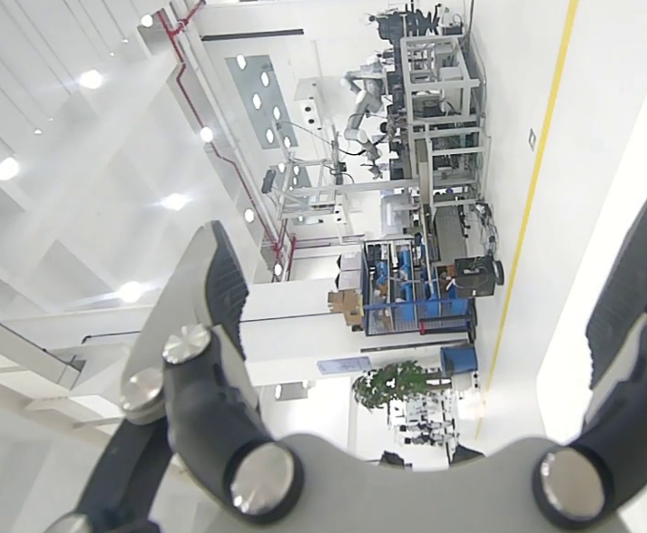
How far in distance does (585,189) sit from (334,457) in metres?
2.143

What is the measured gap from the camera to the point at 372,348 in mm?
5557

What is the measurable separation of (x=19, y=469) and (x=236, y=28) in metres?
5.898

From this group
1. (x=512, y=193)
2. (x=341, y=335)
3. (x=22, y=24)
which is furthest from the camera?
(x=341, y=335)

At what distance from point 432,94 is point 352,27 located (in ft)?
9.656

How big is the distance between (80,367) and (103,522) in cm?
630.1

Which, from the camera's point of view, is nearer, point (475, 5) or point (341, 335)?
point (475, 5)

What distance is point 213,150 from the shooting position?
6.813 m

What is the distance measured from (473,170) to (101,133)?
3.987 meters

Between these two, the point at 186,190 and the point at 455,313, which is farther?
the point at 186,190

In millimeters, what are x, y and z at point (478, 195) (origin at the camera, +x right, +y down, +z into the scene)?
(1723, -784, 4193)

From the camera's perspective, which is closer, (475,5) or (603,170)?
(603,170)

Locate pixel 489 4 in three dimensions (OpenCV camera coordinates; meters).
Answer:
(1.372, -2.217, 2.881)

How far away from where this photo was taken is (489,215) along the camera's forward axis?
385.2 centimetres

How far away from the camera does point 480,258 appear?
3909 mm

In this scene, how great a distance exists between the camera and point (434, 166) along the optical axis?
413.4 cm

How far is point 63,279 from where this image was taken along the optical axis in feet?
17.473

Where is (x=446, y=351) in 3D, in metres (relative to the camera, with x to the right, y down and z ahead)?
(1.665, 1.110, 5.425)

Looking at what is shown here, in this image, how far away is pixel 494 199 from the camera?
12.211ft

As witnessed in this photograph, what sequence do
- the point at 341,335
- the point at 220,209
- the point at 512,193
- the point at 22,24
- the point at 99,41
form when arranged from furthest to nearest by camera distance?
1. the point at 220,209
2. the point at 341,335
3. the point at 99,41
4. the point at 22,24
5. the point at 512,193

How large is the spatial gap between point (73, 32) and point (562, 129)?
168.59 inches

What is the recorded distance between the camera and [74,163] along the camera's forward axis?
182.39 inches

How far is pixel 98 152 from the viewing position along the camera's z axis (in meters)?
4.719
